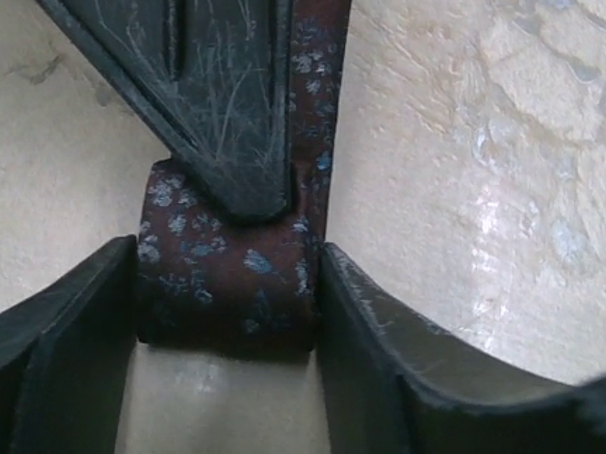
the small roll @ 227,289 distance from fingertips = 2.3 centimeters
